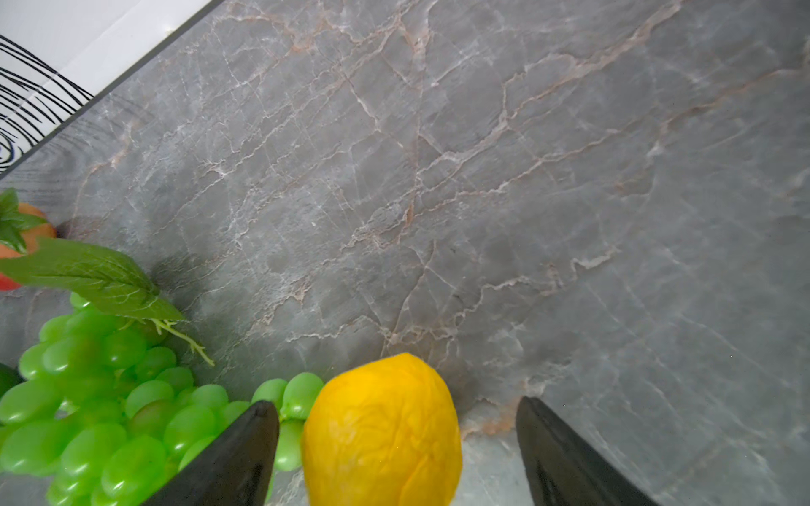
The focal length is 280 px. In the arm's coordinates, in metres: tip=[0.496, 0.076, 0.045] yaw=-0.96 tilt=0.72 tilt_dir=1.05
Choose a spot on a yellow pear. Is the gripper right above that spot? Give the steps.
Yellow pear: pixel (381, 437)
Where the gripper would land: (392, 412)
Error right in the picture ~ 0.003 m
Error up in the picture ~ -0.001 m
Picture right, in the arm's axes = (cos(yaw), sin(yaw)) = (cos(-0.96), sin(-0.96)) = (0.574, -0.819)
Picture up, in the arm's axes = (-sin(yaw), cos(yaw)) = (0.819, 0.574)
Move = error right * picture right + error up * picture up = 0.003 * (0.574, -0.819) + (-0.001) * (0.819, 0.574) = (0.001, -0.003) m
Goal = tip + move = (0.496, 0.076) + (0.001, -0.003) = (0.497, 0.073) m
Length of the move = sqrt(0.001**2 + (-0.003)**2) = 0.003 m
Lined up (within 0.02 m)? 0.003 < 0.02, so yes
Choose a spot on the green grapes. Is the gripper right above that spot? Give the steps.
Green grapes: pixel (131, 421)
Where the gripper would land: (392, 412)
Error right in the picture ~ -0.114 m
Error up in the picture ~ -0.012 m
Picture right, in the arm's axes = (cos(yaw), sin(yaw)) = (cos(-0.96), sin(-0.96)) = (0.574, -0.819)
Picture up, in the arm's axes = (-sin(yaw), cos(yaw)) = (0.819, 0.574)
Move = error right * picture right + error up * picture up = -0.114 * (0.574, -0.819) + (-0.012) * (0.819, 0.574) = (-0.075, 0.086) m
Goal = tip + move = (0.496, 0.076) + (-0.075, 0.086) = (0.421, 0.162) m
Length of the move = sqrt((-0.075)**2 + 0.086**2) = 0.114 m
Lined up (within 0.02 m)? 0.114 >= 0.02, so no
